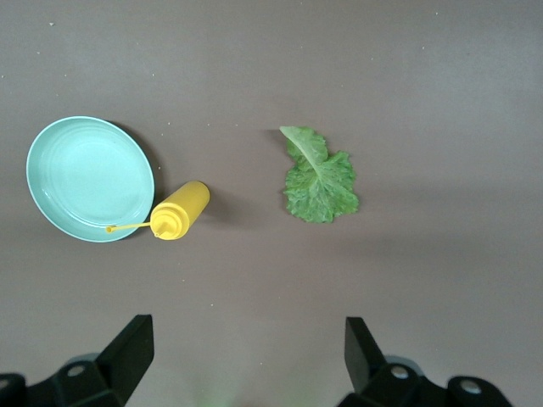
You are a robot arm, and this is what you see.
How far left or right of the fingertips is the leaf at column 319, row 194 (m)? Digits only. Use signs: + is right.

0.085

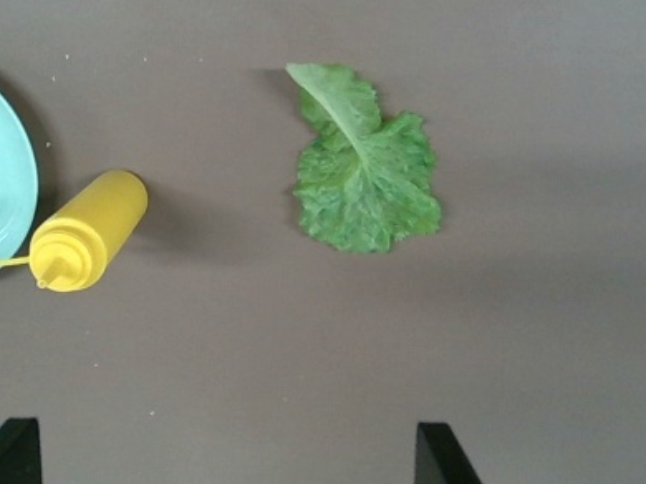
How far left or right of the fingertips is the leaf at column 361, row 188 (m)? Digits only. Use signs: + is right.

0.081

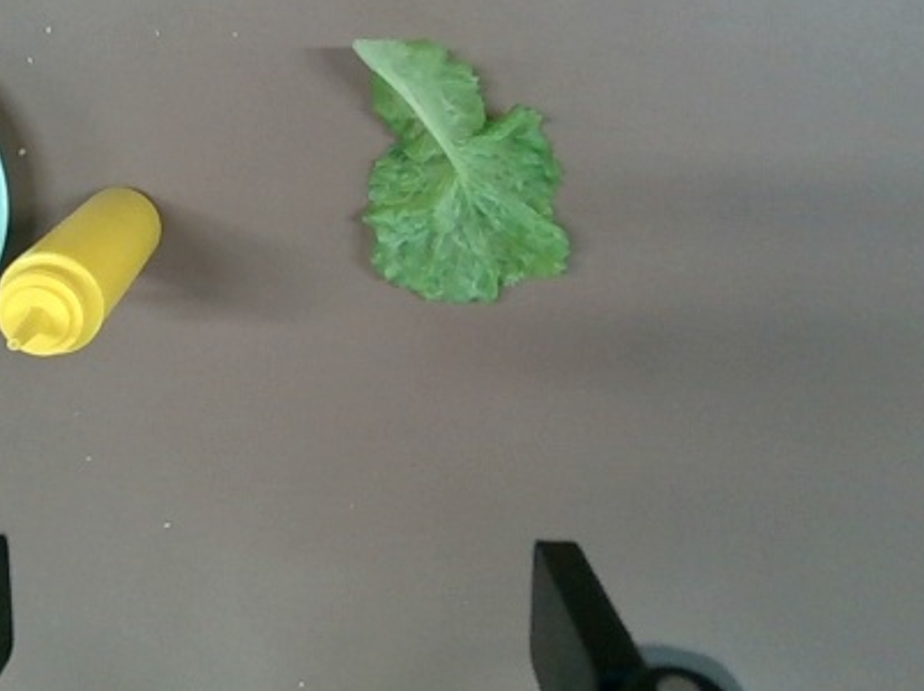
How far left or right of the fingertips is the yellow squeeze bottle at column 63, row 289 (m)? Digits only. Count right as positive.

-0.104

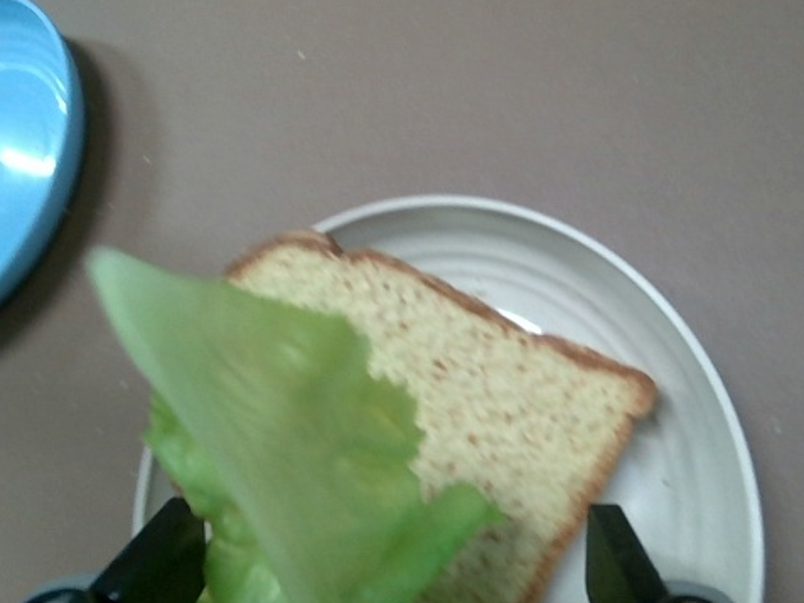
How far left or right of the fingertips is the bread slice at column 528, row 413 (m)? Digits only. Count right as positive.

0.036

